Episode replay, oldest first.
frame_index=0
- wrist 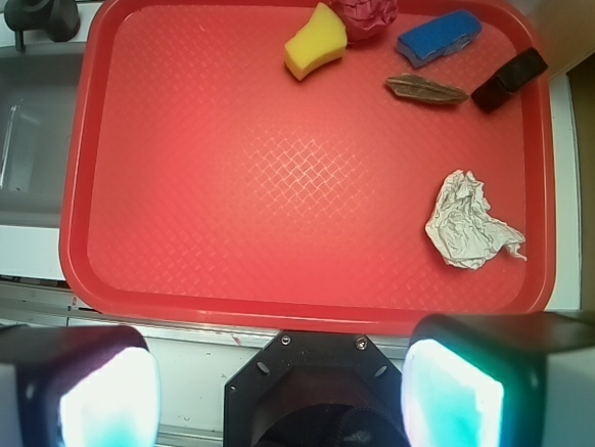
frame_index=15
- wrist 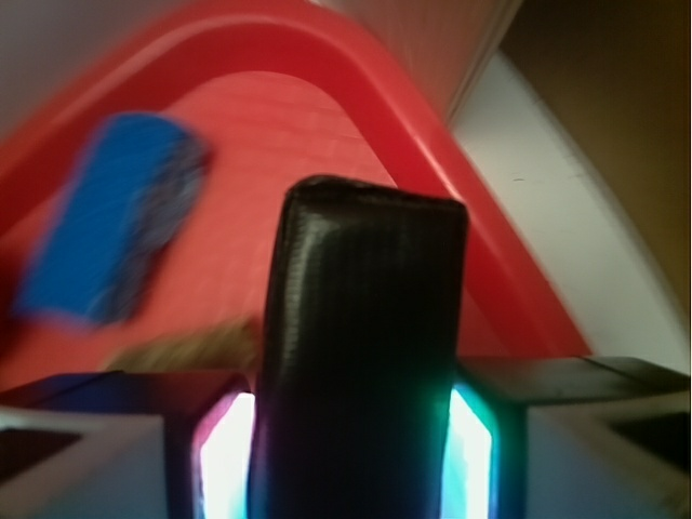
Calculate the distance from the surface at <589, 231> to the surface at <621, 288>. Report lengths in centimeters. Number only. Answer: 2.3
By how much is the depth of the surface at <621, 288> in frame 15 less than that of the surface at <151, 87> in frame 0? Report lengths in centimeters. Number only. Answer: 16.5
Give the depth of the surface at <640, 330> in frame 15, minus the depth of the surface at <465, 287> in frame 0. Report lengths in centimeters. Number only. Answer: -16.1
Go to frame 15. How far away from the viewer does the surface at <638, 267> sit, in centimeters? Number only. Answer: 11.9
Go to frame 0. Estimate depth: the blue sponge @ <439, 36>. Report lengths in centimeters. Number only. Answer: 28.6
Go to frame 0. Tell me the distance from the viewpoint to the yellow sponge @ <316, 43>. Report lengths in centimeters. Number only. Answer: 27.2
